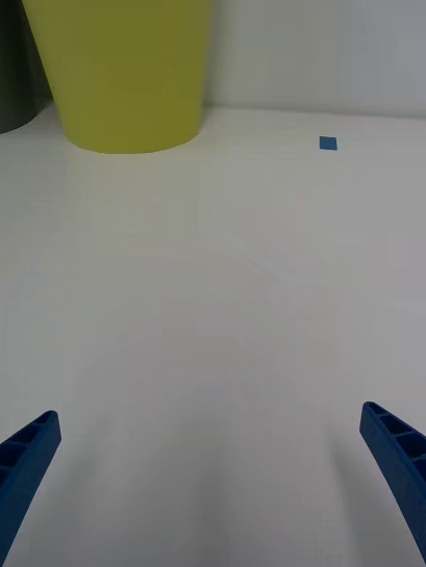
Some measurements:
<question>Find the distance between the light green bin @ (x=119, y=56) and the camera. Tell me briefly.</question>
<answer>The light green bin @ (x=119, y=56) sits 14.6 in from the camera.</answer>
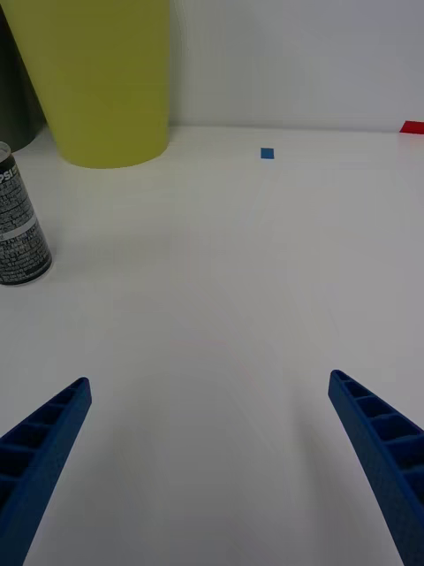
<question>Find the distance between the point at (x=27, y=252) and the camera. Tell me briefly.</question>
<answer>The point at (x=27, y=252) sits 10.9 in from the camera.</answer>
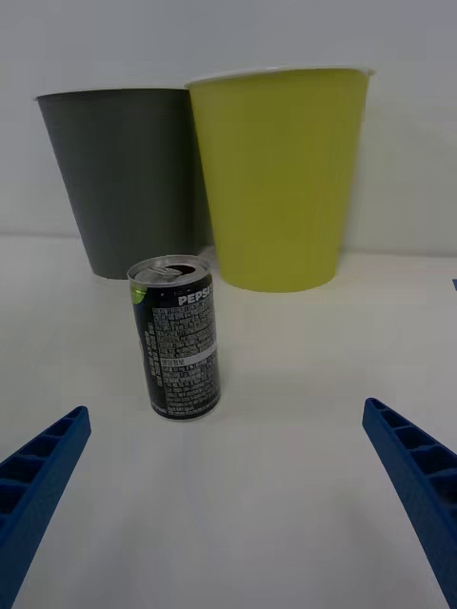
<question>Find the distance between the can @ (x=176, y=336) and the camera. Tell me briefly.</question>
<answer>The can @ (x=176, y=336) sits 8.9 in from the camera.</answer>
